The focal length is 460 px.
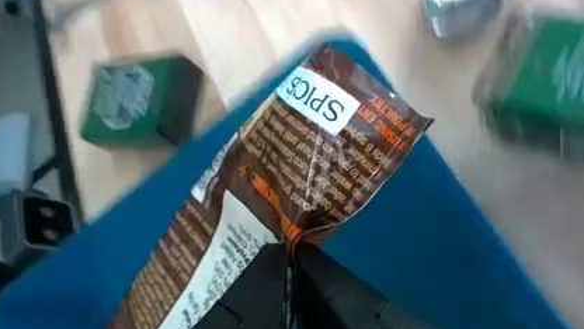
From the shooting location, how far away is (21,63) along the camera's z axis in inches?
81.95

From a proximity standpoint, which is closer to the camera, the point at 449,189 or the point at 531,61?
the point at 449,189

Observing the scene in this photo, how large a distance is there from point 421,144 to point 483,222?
3.5 centimetres

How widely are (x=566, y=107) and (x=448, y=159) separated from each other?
0.062 meters

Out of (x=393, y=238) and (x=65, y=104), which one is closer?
(x=393, y=238)

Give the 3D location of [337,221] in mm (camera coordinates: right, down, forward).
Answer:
(10, 13, 105)

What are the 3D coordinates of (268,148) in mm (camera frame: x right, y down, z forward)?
(-6, -4, 114)

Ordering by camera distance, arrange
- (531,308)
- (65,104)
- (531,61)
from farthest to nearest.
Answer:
1. (65,104)
2. (531,61)
3. (531,308)

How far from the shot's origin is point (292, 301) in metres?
0.096

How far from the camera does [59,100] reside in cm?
39.8

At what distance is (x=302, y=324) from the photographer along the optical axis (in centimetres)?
9.2

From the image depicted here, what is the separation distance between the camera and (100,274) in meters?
0.260

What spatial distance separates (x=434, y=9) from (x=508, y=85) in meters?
0.066

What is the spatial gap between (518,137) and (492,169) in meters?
0.021

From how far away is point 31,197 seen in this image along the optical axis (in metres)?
0.303

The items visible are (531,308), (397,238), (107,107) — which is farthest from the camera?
(107,107)

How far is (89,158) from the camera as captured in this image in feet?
1.158

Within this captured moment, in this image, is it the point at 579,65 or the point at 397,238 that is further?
the point at 397,238

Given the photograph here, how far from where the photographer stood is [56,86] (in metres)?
0.408

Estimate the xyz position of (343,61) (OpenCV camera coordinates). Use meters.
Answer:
(0.012, -0.024, 0.112)

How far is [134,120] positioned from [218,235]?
0.198 m

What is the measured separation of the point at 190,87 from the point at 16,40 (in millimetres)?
2349

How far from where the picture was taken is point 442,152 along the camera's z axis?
8.81 inches
